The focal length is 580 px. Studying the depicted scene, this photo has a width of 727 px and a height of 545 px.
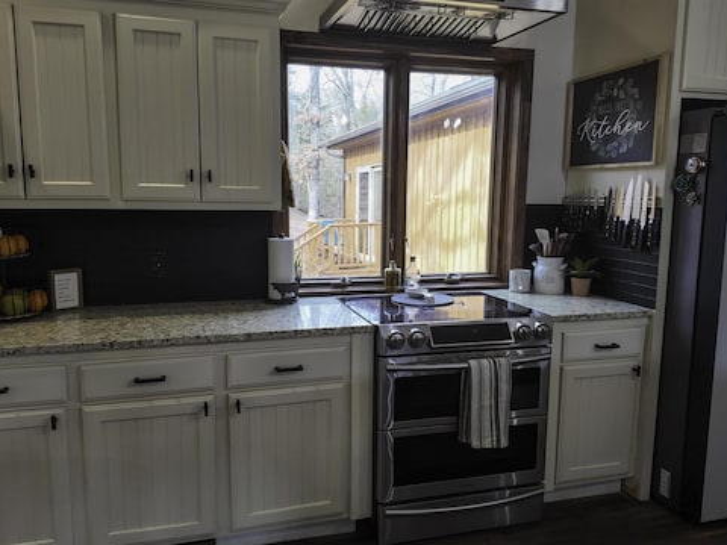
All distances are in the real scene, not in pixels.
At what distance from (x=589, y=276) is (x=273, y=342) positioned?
5.86 feet

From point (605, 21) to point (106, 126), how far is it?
2.45 meters

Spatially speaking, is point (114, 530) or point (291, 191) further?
point (291, 191)

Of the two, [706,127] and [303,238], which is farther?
[303,238]

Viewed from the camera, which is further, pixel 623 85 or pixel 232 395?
pixel 623 85

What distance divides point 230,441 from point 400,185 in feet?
5.25

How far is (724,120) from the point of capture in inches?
95.5

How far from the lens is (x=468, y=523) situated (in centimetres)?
252

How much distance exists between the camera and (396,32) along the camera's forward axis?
280 centimetres

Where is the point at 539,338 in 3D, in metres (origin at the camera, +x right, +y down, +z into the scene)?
(0.75, 0.28, 2.51)

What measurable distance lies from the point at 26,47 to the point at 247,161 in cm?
92

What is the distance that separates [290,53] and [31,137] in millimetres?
1251

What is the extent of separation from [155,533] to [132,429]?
43cm

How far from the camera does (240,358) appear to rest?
2202mm

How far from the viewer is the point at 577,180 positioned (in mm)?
3234

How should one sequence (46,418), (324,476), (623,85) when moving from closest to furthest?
(46,418) → (324,476) → (623,85)

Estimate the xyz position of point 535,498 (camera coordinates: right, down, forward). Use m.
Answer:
(0.76, 1.00, 2.61)

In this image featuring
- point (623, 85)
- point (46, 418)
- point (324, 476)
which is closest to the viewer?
point (46, 418)

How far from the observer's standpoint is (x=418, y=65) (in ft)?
10.1

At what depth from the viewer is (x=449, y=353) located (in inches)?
93.7

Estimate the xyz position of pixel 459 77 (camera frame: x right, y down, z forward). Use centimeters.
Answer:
(53, -107, 322)

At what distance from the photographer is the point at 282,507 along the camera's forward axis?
7.66ft

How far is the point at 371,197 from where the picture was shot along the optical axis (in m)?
3.17
